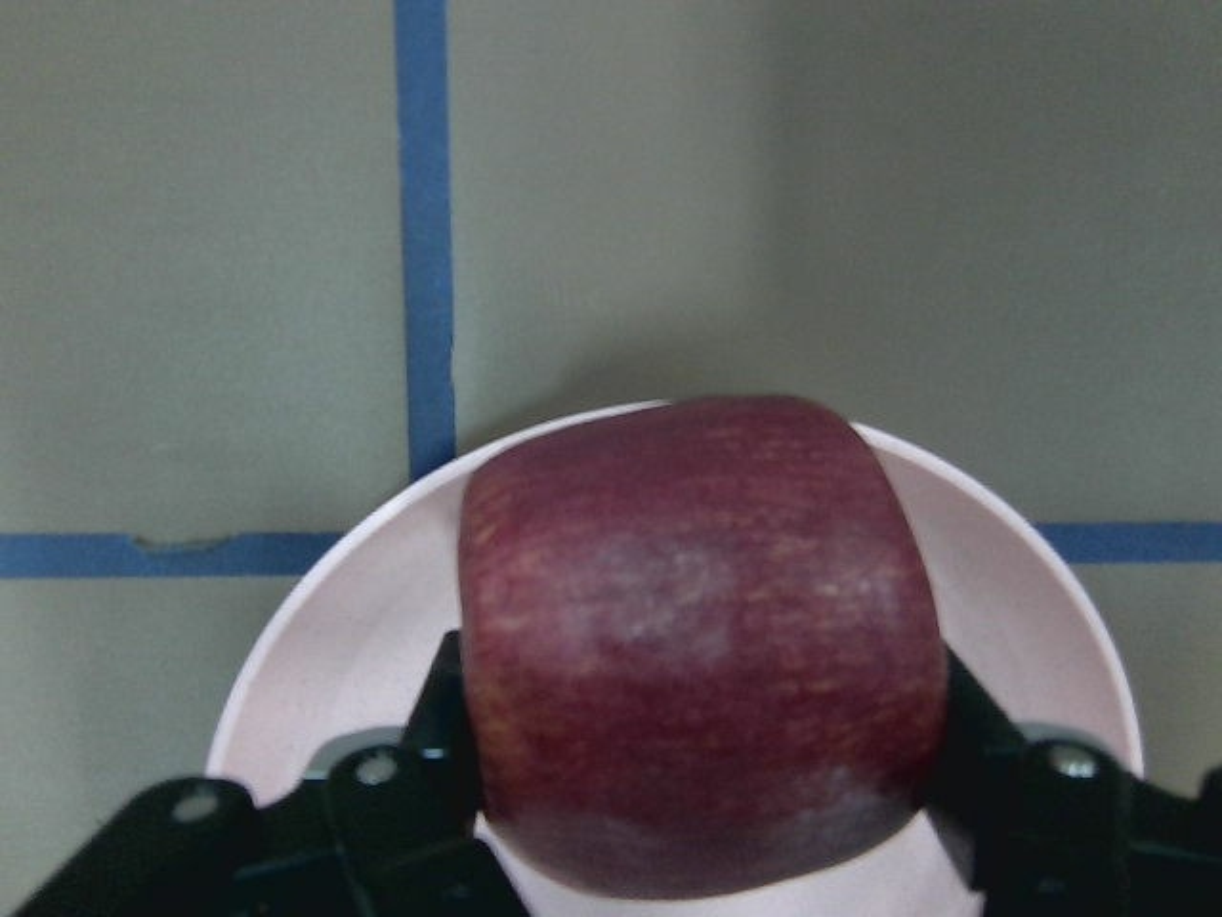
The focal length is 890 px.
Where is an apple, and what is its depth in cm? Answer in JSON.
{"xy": [707, 654], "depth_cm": 10.6}
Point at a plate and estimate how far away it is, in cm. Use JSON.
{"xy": [337, 667], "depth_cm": 18.2}
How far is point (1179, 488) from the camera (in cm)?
20.6
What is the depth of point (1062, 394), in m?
0.199
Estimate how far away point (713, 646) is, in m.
0.106
